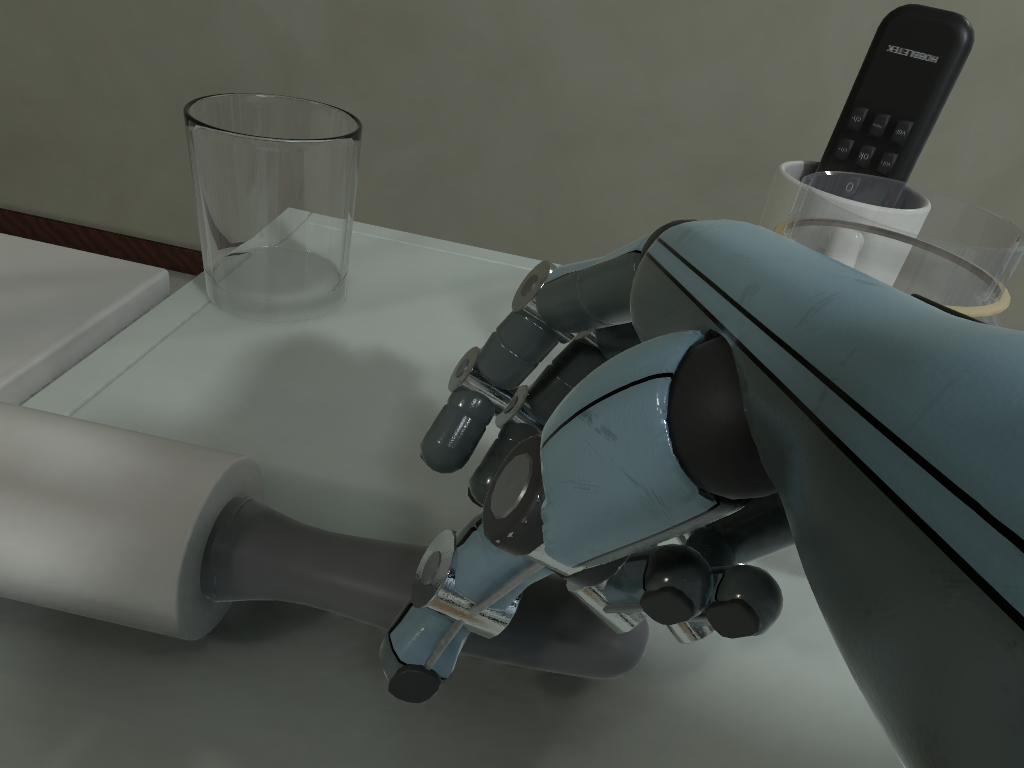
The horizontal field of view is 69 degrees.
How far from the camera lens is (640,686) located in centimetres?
22.3

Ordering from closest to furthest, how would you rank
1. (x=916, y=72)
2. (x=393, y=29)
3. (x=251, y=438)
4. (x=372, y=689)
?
(x=372, y=689), (x=251, y=438), (x=916, y=72), (x=393, y=29)

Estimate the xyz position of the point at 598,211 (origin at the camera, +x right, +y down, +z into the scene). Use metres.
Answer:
(0.213, -0.425, 1.832)

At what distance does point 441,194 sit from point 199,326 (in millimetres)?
1584

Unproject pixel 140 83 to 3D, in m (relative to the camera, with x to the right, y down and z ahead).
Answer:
(-0.926, -0.749, 1.855)

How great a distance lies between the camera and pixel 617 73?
166.7 centimetres

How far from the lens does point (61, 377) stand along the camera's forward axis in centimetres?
30.6

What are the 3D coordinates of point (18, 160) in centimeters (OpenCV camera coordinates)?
(-133.8, -60.6, 201.8)

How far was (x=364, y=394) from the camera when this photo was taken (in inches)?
12.98

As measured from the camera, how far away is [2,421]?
20.2cm

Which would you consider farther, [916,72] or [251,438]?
[916,72]

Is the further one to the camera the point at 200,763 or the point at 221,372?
the point at 221,372

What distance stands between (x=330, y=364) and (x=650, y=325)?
23.9 centimetres

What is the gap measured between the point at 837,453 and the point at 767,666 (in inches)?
7.44

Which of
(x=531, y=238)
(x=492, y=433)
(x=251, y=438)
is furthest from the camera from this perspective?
(x=531, y=238)

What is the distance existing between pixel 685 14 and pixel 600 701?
5.459 feet

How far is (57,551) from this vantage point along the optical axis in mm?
186

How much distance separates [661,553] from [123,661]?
0.499 ft

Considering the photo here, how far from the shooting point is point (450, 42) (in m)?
1.69

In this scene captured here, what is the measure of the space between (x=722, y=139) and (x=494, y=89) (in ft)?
1.76

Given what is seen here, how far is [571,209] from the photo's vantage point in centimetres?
184.1

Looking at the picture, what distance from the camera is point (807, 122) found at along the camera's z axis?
165.5cm

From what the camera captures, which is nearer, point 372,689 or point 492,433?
point 372,689
